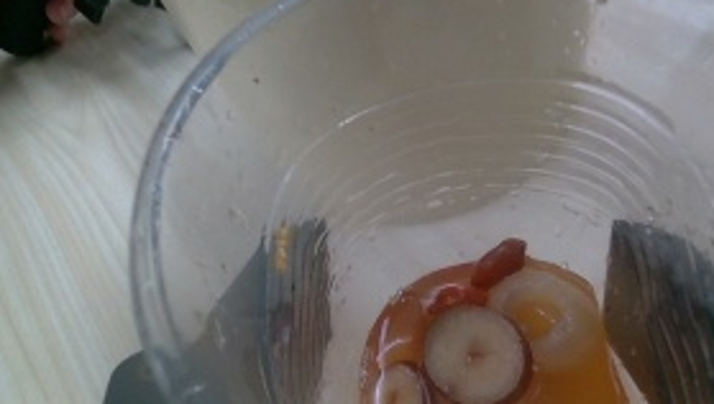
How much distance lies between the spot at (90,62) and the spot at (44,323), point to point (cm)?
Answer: 17.2
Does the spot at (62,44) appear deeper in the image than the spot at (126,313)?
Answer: Yep.
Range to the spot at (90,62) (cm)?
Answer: 33.3
